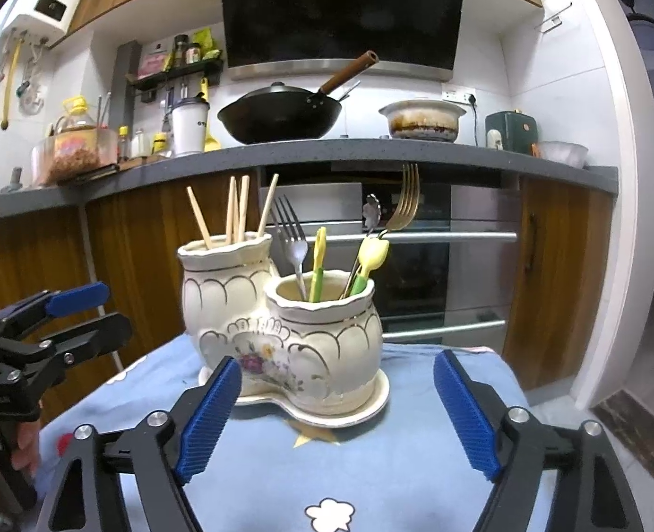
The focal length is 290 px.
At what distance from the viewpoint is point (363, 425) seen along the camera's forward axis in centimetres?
21.9

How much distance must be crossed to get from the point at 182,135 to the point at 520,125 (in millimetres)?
1132

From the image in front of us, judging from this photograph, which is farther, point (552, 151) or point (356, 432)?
point (552, 151)

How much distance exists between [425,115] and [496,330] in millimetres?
611

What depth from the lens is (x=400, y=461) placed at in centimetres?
17.6

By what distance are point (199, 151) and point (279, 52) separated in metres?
0.671

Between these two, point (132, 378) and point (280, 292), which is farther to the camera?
point (132, 378)

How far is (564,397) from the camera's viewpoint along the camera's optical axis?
0.738 m

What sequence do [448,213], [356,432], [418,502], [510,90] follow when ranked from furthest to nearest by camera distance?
[510,90] > [448,213] > [356,432] > [418,502]

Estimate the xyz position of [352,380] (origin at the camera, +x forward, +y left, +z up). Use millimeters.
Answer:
(198, -18, -82)

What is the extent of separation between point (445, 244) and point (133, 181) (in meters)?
0.685

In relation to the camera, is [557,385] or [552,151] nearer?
[552,151]

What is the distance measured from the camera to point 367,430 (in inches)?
8.40

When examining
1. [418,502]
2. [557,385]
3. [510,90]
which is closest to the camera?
[418,502]

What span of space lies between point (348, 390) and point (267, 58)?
115.4cm

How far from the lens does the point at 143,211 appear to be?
54.5 centimetres

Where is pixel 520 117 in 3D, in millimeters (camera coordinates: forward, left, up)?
(840, -738, 595)

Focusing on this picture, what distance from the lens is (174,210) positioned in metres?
0.549

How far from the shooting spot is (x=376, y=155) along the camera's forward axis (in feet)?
1.689

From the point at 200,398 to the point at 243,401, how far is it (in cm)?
16.7

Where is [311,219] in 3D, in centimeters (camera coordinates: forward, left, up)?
(57.0, 3.1, 9.1)

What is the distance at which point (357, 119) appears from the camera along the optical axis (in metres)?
1.046

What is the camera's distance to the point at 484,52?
0.953 metres
